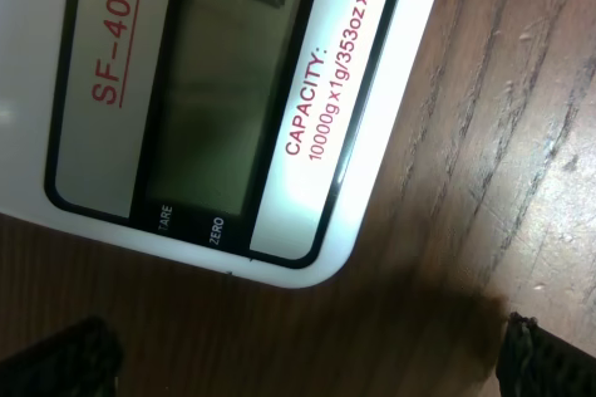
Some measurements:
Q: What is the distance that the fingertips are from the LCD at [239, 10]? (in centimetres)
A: approximately 7.3 cm
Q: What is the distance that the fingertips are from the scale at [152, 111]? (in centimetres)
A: approximately 6.1 cm
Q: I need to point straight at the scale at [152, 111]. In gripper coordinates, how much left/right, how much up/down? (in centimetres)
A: 2.9 cm to the left, then 5.4 cm up
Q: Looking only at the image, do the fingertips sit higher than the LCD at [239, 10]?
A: no
